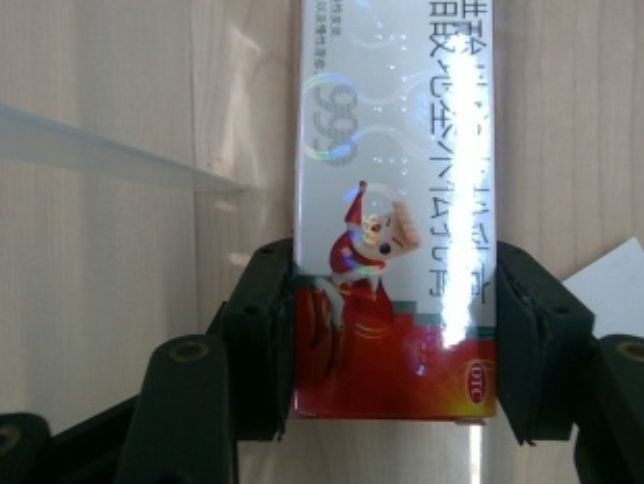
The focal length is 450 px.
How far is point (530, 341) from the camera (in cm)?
7.4
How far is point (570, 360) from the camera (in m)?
0.072
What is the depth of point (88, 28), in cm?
13.3
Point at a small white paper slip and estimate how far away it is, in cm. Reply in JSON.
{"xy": [620, 287], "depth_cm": 12.8}
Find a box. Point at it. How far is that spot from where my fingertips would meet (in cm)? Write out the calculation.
Where the fingertips would meet: at (383, 271), depth ≈ 11.2 cm
Box: at (395, 173), depth ≈ 9.0 cm
Forward = object depth − fingertip depth = 9.0 − 11.2 = -2.2 cm
Right of the fingertips ≈ 0.1 cm
Down from the fingertips ≈ -2.1 cm
Distance = √(forward² + right² + down²) = √((-2.2)² + 0.1² + (-2.1)²) = 3.0 cm
